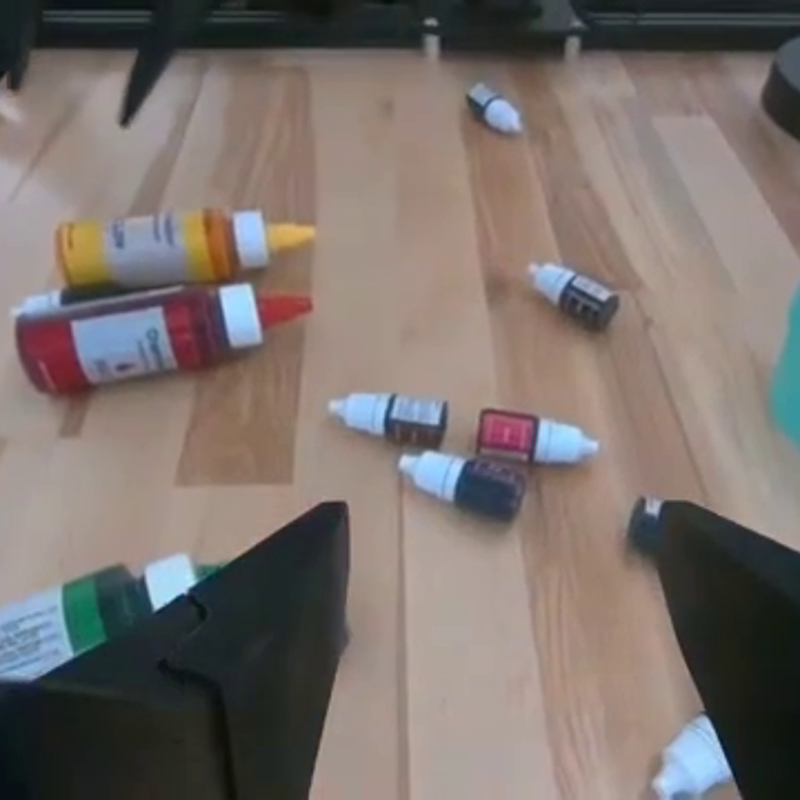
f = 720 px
> Which gripper-frame move puts the fingers right at the green-labelled bottle seen at [25, 636] in inches? Answer in a sentence.
Head 5.1 in to the left, 3.2 in down and 2.9 in forward.
> Compute the distance along the gripper's forward axis from the finger tips to the dark food coloring bottle seen at [578, 296]. Answer in inches. Answer in a sentence.
The dark food coloring bottle seen at [578, 296] is 9.6 in ahead.
> How far left or right of the fingertips is the dark food coloring bottle seen at [578, 296] in inches? Tell me briefly.
2.2 in to the right, roughly.
